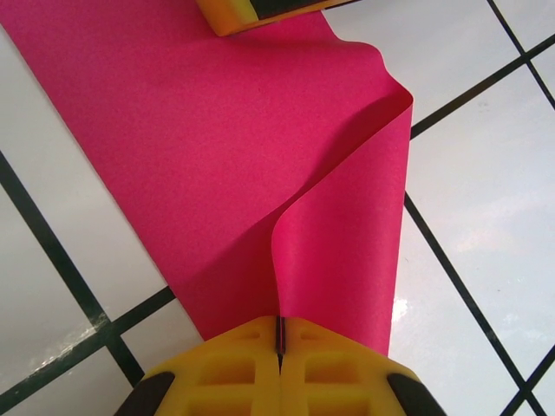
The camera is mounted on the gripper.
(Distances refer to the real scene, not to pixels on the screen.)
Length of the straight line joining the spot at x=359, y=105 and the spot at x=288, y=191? ~1.6 inches
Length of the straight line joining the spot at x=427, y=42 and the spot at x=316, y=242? ~3.9 inches
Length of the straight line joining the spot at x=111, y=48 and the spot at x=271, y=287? ~3.3 inches
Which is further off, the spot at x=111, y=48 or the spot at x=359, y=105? the spot at x=359, y=105
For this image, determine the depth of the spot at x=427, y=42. ~5.5 inches
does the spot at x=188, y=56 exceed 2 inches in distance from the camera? yes
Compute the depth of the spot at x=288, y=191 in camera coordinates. ~4.2 inches
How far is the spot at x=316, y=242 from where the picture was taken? ~4.1 inches
